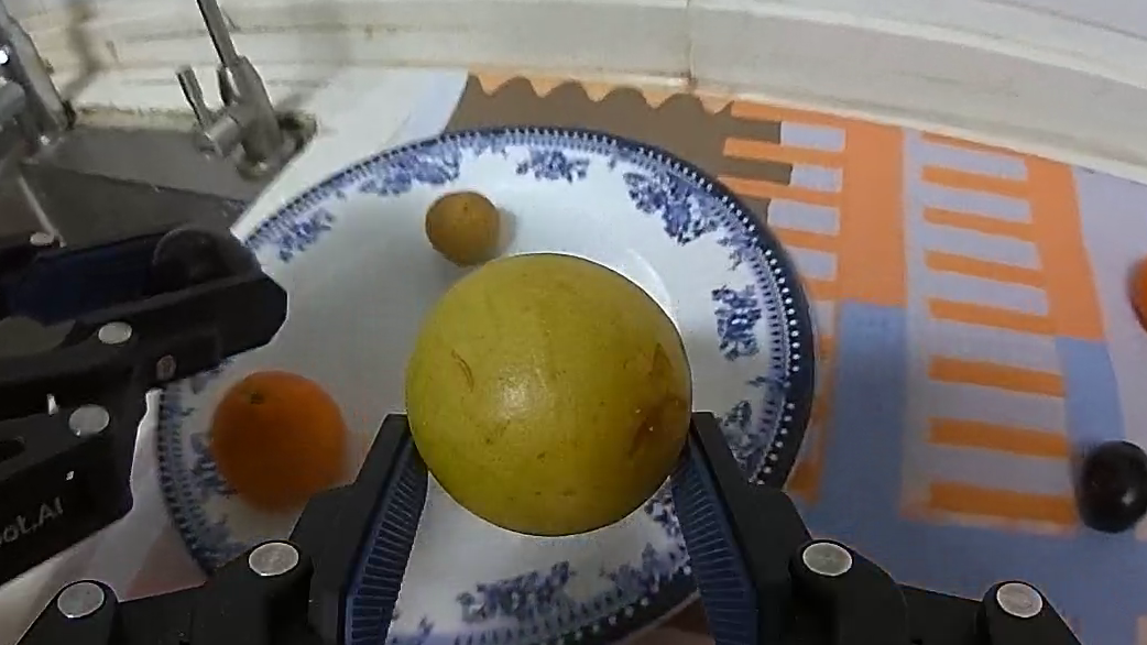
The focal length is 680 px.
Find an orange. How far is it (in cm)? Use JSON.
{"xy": [277, 435], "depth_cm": 16.8}
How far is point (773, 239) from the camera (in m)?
0.223
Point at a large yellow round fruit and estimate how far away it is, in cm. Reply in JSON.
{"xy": [547, 381], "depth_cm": 9.5}
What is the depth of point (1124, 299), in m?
0.194
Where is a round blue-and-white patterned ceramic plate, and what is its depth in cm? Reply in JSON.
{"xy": [485, 604], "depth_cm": 15.1}
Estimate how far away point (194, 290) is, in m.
0.138
